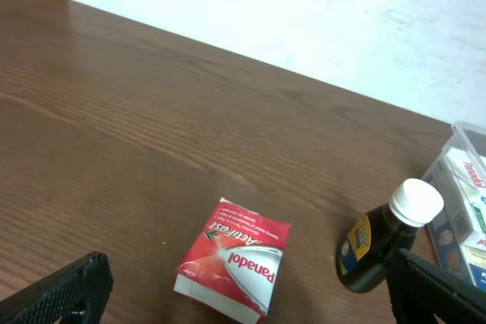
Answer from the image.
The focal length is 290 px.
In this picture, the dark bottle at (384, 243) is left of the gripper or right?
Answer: From the hand's current position, the dark bottle at (384, 243) is to the right.
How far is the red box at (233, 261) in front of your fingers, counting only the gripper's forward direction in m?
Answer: The axial distance from the jaws to the red box at (233, 261) is 0.096 m.
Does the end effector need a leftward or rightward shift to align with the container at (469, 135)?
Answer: From the hand's current position, the container at (469, 135) is to the right.
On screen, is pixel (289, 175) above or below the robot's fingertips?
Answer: Pixel (289, 175) appears above the robot's fingertips in the image.
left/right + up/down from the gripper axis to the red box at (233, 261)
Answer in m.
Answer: The sideways and vertical offset from the gripper's axis to the red box at (233, 261) is 0.007 m to the left and 0.094 m down.
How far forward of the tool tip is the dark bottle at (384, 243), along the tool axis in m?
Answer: Looking down the gripper's axis, the fingertips are behind the dark bottle at (384, 243) by 0.102 m.
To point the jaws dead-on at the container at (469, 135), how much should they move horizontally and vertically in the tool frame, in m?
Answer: The in-plane displacement from the gripper axis to the container at (469, 135) amounts to 0.273 m to the right and 0.052 m down.
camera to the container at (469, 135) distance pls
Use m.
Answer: From the viewpoint of this photo, the container at (469, 135) is 0.349 m away.
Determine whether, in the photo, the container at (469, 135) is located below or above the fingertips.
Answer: The container at (469, 135) appears above the fingertips in the photo.
